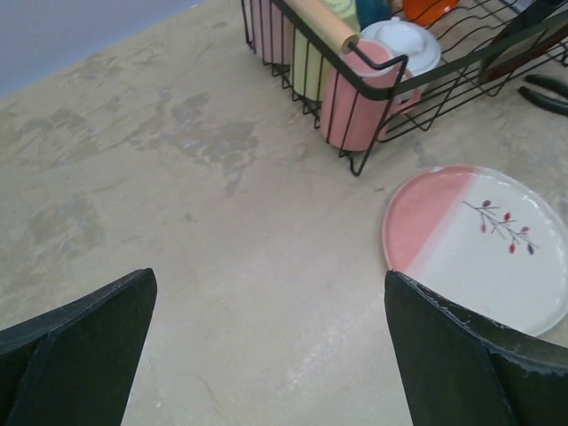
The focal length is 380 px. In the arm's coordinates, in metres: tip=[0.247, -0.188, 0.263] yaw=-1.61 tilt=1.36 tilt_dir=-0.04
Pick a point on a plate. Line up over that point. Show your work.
Plate: at (477, 239)
Going straight down, the gripper lands at: (283, 371)
Gap right in the image ≈ 0.218 m
Gap up in the image ≈ 0.136 m
Image right, in the arm's axes = (cos(yaw), sin(yaw)) = (cos(-1.61), sin(-1.61)) = (-0.039, -0.999)
Image up, in the arm's axes = (-sin(yaw), cos(yaw)) = (0.999, -0.039)
Move = gap right × image right + gap up × image up = 0.218 × (-0.039, -0.999) + 0.136 × (0.999, -0.039) = (0.127, -0.223) m
Target = tip + move = (0.247, -0.188) + (0.127, -0.223) = (0.374, -0.411) m
Distance to move = √(0.127² + (-0.223)²) = 0.257 m
Already lined up (within 0.02 m)? 0.257 ≥ 0.02, so no
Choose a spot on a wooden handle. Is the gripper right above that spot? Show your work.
Wooden handle: at (338, 35)
Going straight down, the gripper lands at: (283, 371)
Gap right in the image ≈ 0.048 m
Gap up in the image ≈ 0.221 m
Image right, in the arm's axes = (cos(yaw), sin(yaw)) = (cos(-1.61), sin(-1.61)) = (-0.039, -0.999)
Image up, in the arm's axes = (-sin(yaw), cos(yaw)) = (0.999, -0.039)
Move = gap right × image right + gap up × image up = 0.048 × (-0.039, -0.999) + 0.221 × (0.999, -0.039) = (0.219, -0.057) m
Target = tip + move = (0.247, -0.188) + (0.219, -0.057) = (0.466, -0.245) m
Distance to move = √(0.219² + (-0.057)²) = 0.226 m
Lined up (within 0.02 m)? 0.226 ≥ 0.02, so no
